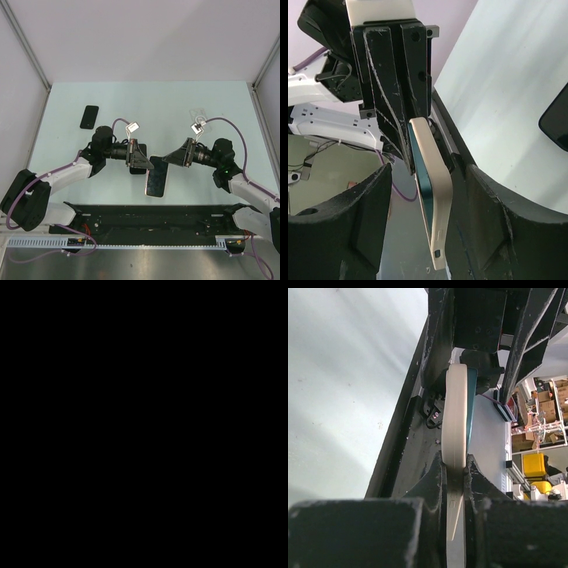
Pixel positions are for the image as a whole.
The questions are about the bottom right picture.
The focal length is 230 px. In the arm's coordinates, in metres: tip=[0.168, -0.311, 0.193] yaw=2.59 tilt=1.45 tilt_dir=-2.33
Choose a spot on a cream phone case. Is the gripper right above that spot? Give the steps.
Cream phone case: pixel (457, 416)
Where the gripper would land: (302, 487)
Gap right in the image: about -0.039 m (measured in the arm's xy plane; from this camera angle, the point appears right of the landing spot)
Gap up in the image: about 0.004 m
Image right, in the arm's axes = (cos(yaw), sin(yaw)) = (cos(2.59), sin(2.59)) = (-0.852, 0.524)
Image up, in the arm's axes = (-sin(yaw), cos(yaw)) = (-0.524, -0.852)
Move = gap right * image right + gap up * image up = -0.039 * (-0.852, 0.524) + 0.004 * (-0.524, -0.852) = (0.031, -0.024) m
New position = tip + move = (0.168, -0.311) + (0.031, -0.024) = (0.199, -0.335) m
Distance to move = sqrt(0.031^2 + (-0.024)^2) = 0.039 m
Lined up (within 0.02 m)? 0.039 >= 0.02, so no
